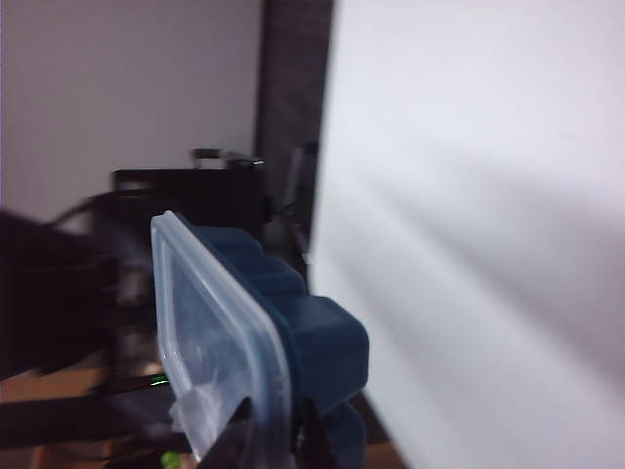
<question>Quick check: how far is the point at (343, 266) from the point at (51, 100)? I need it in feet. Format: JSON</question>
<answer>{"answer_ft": 9.5}</answer>
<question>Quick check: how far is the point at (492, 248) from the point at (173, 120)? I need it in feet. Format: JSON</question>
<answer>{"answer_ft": 10.2}</answer>
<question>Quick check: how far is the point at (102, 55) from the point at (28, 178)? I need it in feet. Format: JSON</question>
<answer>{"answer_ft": 3.0}</answer>
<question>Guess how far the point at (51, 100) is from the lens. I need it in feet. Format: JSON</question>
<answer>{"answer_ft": 8.9}</answer>
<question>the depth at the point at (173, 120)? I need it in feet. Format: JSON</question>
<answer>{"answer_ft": 10.0}</answer>
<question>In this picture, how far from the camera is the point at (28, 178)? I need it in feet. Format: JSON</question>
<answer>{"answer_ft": 9.2}</answer>
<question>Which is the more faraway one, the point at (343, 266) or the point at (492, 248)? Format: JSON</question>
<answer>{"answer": "point at (343, 266)"}</answer>
